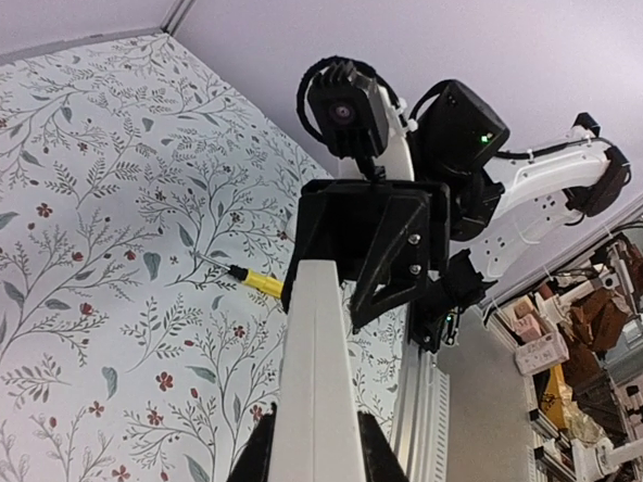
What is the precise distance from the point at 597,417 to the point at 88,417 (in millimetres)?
3625

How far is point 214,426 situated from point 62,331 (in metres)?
0.155

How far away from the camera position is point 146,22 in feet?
1.991

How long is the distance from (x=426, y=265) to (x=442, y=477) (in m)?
0.401

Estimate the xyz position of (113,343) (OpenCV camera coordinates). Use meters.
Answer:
(-0.177, 0.088, 0.274)

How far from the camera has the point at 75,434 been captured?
208mm

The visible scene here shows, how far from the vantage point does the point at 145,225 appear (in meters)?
0.368

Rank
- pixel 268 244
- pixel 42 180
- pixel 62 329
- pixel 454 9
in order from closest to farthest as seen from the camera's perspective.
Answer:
1. pixel 62 329
2. pixel 42 180
3. pixel 268 244
4. pixel 454 9

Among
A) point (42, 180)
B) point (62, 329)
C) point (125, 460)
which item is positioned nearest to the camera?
point (125, 460)

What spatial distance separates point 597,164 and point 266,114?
0.628 metres

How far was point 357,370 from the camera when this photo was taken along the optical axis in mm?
462

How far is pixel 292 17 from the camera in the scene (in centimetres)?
64.2

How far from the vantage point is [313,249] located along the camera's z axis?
0.213 m

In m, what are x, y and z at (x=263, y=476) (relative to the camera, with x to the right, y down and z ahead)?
(-0.012, 0.049, 0.065)

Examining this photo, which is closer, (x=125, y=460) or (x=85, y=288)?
(x=125, y=460)

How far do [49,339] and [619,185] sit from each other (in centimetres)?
62.9

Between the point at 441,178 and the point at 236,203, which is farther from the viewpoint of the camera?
the point at 236,203

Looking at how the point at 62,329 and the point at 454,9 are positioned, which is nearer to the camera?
the point at 62,329

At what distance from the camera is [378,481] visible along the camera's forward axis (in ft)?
0.203

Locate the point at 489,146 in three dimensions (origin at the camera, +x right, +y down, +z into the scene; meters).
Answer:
(0.128, -0.072, 0.258)

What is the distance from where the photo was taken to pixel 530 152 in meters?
0.351

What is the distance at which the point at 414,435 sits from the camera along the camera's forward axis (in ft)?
1.489

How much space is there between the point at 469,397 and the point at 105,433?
0.601 m
